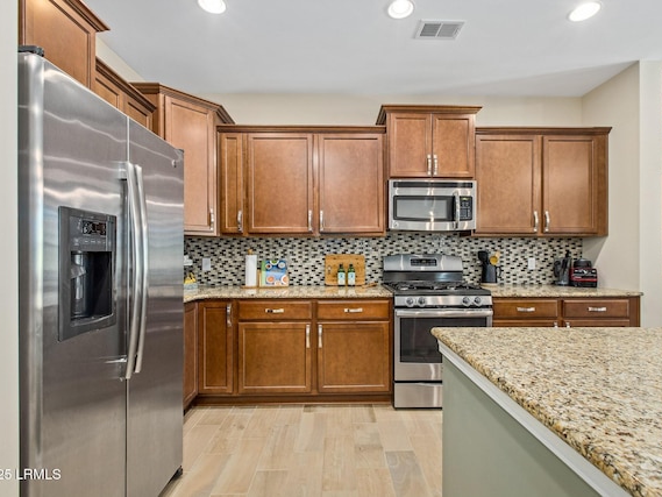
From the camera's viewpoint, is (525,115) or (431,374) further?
(525,115)

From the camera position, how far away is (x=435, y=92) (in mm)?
3776

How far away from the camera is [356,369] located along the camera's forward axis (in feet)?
10.5

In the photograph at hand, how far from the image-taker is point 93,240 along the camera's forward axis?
139cm

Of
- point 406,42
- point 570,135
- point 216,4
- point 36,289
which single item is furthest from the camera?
point 570,135

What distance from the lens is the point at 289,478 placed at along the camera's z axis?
2190 millimetres

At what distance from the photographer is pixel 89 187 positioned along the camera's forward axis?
1375mm

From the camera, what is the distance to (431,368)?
10.3 feet

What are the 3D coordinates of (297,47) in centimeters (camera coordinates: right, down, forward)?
(-24, -144, 296)

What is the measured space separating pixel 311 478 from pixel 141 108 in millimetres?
2572

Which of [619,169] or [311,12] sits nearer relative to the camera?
[311,12]

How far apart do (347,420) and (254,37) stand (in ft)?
8.96

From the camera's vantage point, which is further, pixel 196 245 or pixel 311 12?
pixel 196 245

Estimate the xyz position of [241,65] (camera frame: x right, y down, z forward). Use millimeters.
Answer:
(-699, -1430, 3255)

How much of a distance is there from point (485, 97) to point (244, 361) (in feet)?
10.5

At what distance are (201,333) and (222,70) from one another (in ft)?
6.86

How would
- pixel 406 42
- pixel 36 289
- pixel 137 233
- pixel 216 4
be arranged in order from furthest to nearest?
1. pixel 406 42
2. pixel 216 4
3. pixel 137 233
4. pixel 36 289

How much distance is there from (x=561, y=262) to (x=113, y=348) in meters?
3.64

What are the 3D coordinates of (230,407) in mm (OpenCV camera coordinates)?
(-768, 1228, 3203)

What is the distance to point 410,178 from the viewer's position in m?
3.43

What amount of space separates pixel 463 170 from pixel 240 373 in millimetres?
2434

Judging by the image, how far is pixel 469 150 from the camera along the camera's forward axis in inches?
135

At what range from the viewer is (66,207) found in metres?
1.26
